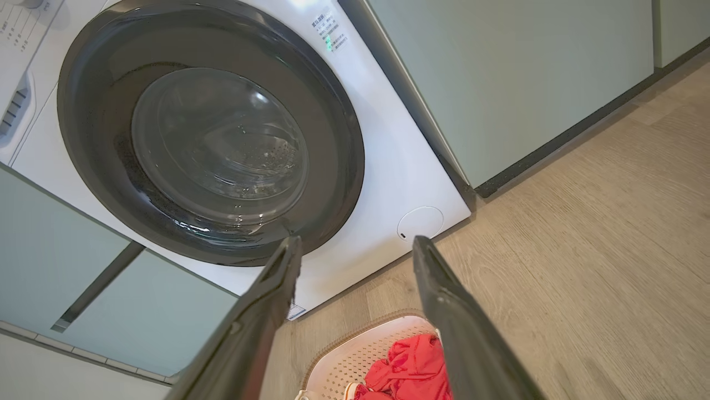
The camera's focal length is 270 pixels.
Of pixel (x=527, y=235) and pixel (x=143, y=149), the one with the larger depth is pixel (x=527, y=235).
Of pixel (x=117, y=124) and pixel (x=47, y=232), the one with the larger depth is pixel (x=47, y=232).
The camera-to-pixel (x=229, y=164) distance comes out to 52.3 centimeters.
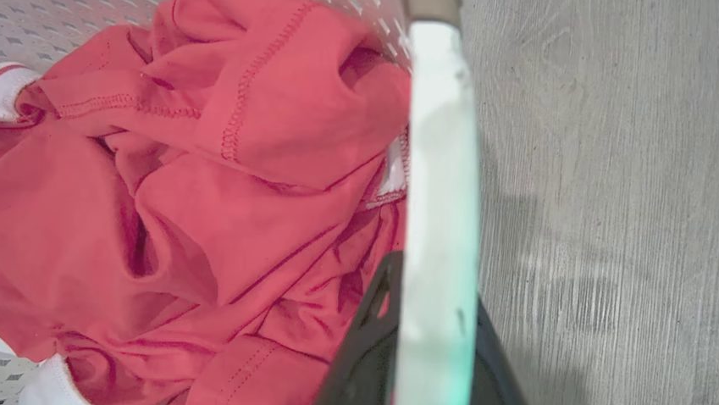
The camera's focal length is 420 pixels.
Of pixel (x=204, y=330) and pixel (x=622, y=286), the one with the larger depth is pixel (x=622, y=286).
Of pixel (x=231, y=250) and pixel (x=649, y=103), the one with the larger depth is pixel (x=649, y=103).
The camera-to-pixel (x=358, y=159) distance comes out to 14.8 centimeters.
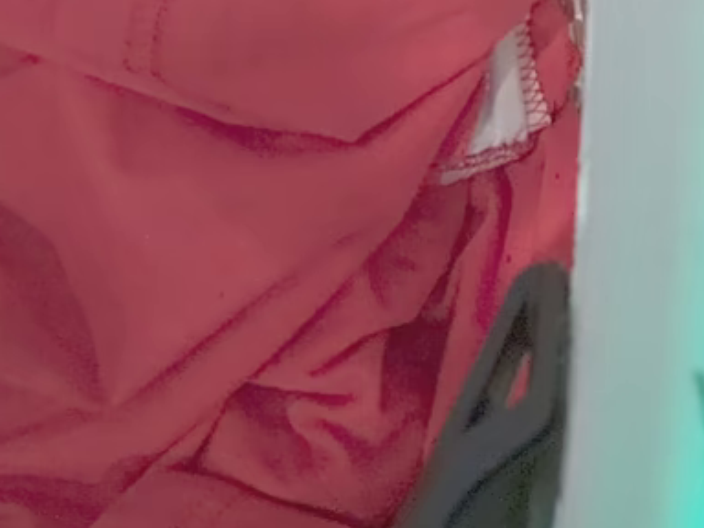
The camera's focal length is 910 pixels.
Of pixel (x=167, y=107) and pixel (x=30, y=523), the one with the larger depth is pixel (x=30, y=523).
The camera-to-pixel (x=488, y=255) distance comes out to 17.6 centimeters.
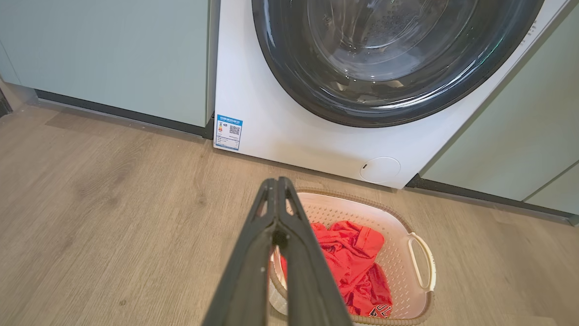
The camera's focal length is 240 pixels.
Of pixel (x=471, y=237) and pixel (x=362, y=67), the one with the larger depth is pixel (x=471, y=237).
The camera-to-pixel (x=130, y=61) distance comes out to 53.4 centimeters.
